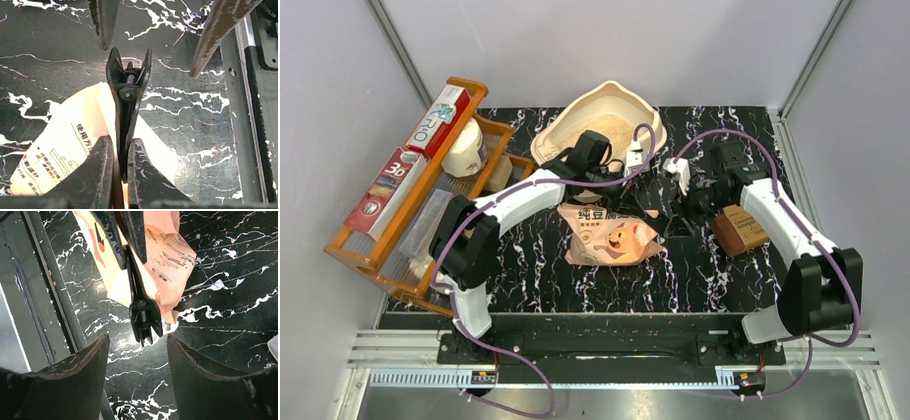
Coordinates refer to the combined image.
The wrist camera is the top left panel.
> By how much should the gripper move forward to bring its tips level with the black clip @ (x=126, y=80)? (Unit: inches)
1.5 inches
